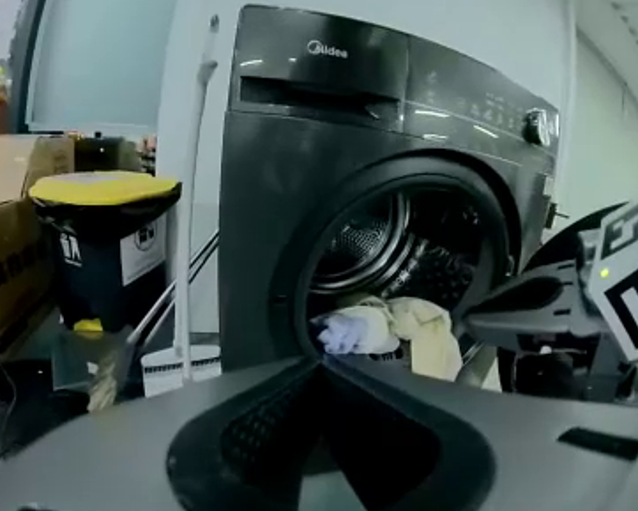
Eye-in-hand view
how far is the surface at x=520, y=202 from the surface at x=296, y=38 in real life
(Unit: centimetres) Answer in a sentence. The distance of the surface at x=296, y=38 from the surface at x=520, y=202 is about 43.8 cm.
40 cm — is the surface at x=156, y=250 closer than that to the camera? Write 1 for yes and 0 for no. 0
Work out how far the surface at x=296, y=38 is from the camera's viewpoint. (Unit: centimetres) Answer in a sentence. In this image, the depth of the surface at x=296, y=38 is roughly 24.3 cm.
